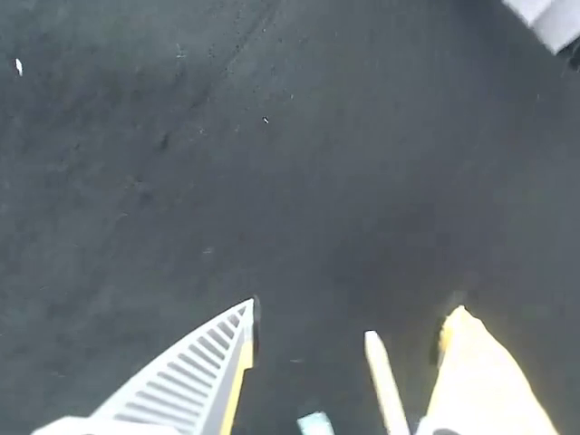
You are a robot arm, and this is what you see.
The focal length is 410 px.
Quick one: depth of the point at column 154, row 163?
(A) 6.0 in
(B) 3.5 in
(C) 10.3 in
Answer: C
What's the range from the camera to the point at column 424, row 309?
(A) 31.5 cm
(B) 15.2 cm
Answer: A
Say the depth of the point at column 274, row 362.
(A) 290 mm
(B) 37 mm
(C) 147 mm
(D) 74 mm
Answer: A
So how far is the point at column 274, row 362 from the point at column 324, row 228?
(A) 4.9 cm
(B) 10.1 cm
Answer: B
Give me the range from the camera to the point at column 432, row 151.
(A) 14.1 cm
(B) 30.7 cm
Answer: B
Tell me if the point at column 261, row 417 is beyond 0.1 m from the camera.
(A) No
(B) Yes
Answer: B
